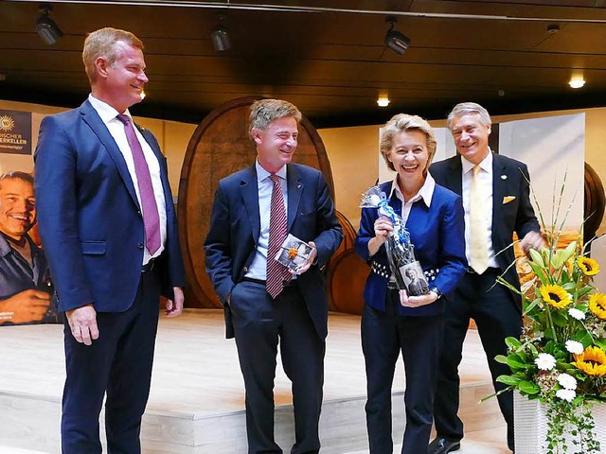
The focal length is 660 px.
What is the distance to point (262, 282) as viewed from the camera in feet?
8.78

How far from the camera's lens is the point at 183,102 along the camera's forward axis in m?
7.46

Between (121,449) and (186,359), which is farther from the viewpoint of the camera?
(186,359)

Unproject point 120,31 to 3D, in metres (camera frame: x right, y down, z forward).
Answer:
(-0.62, -0.66, 2.25)

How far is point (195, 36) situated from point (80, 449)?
363cm

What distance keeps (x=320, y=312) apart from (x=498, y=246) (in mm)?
859

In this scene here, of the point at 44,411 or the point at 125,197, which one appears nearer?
the point at 125,197

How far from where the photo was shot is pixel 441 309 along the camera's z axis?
8.34ft

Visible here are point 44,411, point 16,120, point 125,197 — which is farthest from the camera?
point 16,120

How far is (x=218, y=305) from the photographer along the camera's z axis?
20.4 feet

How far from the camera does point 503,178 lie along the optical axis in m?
2.97

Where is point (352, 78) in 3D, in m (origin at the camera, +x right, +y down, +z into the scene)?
(0.47, -1.41, 6.29)

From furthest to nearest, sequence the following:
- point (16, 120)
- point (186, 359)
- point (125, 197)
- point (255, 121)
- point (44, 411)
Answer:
point (16, 120), point (186, 359), point (44, 411), point (255, 121), point (125, 197)

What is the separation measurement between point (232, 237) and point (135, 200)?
0.57 m

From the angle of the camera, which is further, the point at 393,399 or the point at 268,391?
the point at 393,399

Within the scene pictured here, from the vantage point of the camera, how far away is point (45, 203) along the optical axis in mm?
2082

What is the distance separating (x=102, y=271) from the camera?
2.17 metres

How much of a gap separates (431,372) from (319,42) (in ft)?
11.0

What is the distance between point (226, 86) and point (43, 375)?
3.77m

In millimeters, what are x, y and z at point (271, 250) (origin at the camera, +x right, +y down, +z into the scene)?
(-127, 93, 2650)

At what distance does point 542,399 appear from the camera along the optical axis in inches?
91.7

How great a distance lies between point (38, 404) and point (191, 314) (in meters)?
3.28

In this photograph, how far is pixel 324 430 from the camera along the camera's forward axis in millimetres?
3229
